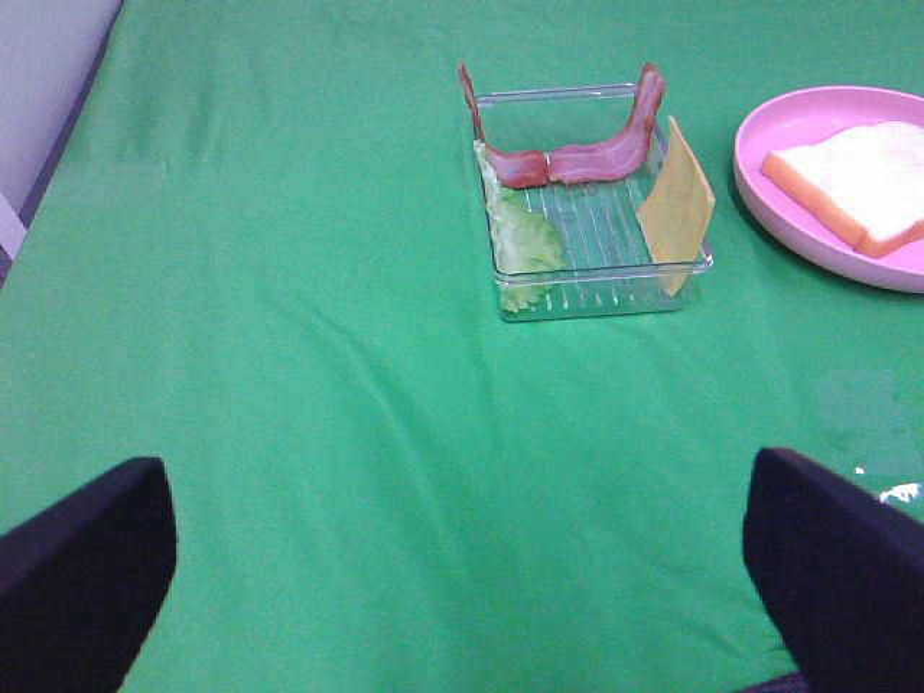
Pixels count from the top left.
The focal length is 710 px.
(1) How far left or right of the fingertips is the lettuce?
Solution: Maybe 5.3 centimeters right.
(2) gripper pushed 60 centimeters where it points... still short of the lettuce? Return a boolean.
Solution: False
